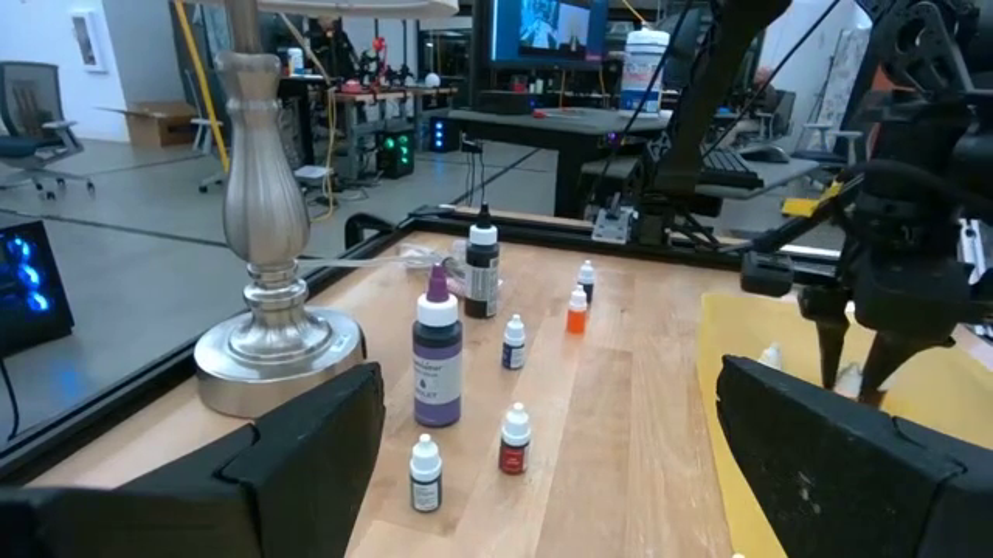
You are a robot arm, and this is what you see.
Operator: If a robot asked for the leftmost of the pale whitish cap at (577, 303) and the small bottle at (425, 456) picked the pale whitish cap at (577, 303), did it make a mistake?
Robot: yes
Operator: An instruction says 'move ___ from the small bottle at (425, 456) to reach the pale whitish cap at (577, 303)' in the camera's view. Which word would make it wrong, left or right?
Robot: left
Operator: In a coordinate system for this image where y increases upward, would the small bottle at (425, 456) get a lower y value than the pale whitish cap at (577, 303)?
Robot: yes
